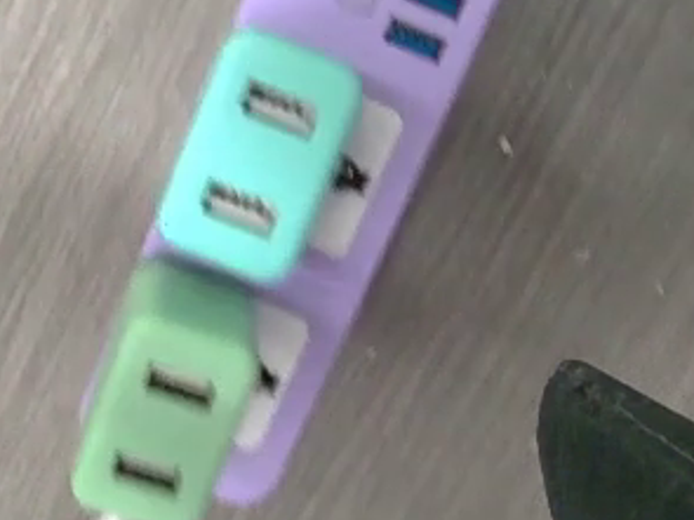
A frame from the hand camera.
Question: For my depth test, please say which of the spot at pixel [549, 269] and the spot at pixel [198, 201] is the farther object. Answer in JSON.
Answer: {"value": "spot at pixel [549, 269]"}

Question: How far is the spot at pixel [459, 170] from me, looking through this camera (millimeters)? Roughly is fine. Answer in JSON.
Answer: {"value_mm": 250}

Question: Is the spot at pixel [45, 125] or is the spot at pixel [631, 422] the farther one from the camera? Answer in JSON.
Answer: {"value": "spot at pixel [45, 125]"}

